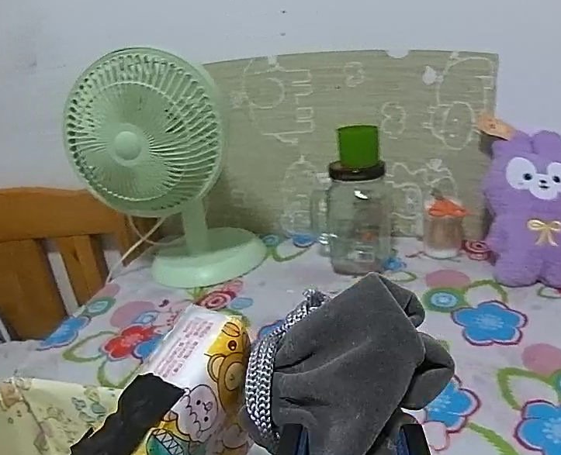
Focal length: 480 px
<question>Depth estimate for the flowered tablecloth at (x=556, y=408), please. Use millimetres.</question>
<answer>approximately 337 millimetres</answer>
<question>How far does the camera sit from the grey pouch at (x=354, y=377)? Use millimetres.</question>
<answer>approximately 108 millimetres</answer>
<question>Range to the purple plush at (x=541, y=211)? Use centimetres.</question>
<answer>approximately 53 centimetres</answer>
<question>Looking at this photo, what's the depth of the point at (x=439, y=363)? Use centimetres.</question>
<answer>approximately 11 centimetres</answer>
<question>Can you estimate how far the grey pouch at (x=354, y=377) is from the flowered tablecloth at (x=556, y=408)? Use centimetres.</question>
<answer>approximately 34 centimetres</answer>
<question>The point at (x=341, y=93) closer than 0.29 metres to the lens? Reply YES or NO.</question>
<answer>NO</answer>
